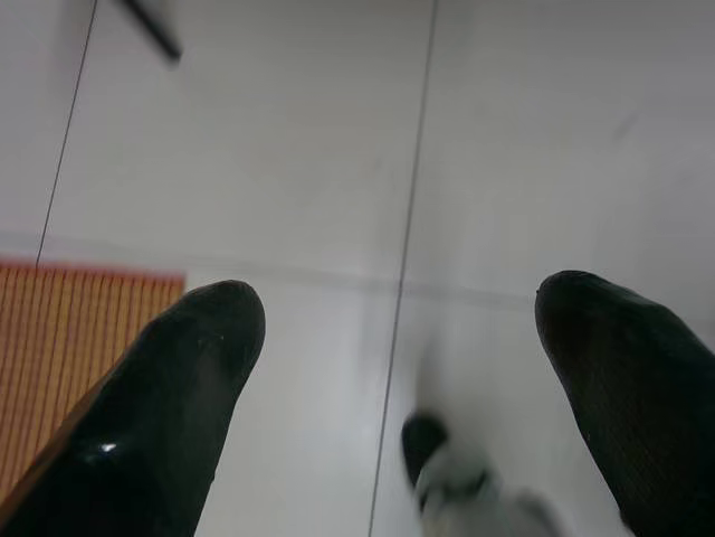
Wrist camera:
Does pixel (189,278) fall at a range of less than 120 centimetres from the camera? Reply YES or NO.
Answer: YES.
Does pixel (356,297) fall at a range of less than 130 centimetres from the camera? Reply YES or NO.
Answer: YES.
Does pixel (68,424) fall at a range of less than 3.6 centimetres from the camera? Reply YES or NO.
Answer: NO.
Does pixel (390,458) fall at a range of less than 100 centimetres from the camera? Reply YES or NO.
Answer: YES.
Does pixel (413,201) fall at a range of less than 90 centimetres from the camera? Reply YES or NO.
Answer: YES.
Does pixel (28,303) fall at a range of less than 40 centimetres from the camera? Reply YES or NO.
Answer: NO.
